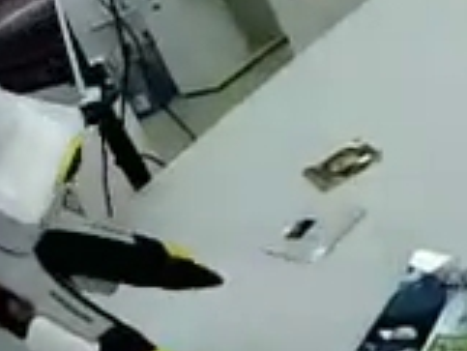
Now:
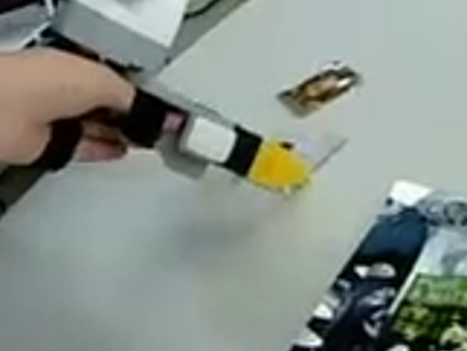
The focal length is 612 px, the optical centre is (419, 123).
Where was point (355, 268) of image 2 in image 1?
[379, 331]
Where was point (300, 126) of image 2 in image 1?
[323, 200]
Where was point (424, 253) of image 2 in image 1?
[443, 315]
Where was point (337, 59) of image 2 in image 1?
[357, 137]
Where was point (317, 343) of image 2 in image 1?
out of view
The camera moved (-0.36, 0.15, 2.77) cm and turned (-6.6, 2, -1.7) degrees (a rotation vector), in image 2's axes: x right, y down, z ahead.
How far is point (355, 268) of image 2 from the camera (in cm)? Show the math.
In image 1: (379, 331)
Lens distortion: too large to triangulate
Depth by eye: about 31.3 cm
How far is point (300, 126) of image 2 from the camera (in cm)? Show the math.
In image 1: (323, 200)
Lens distortion: small
With the camera's turn undone = (323, 200) rotated by (6.6, -2, 1.7) degrees = (301, 126)
Shift in x = 301 - 300 = 1 px, too small to triangulate
Depth by eye: about 47.3 cm
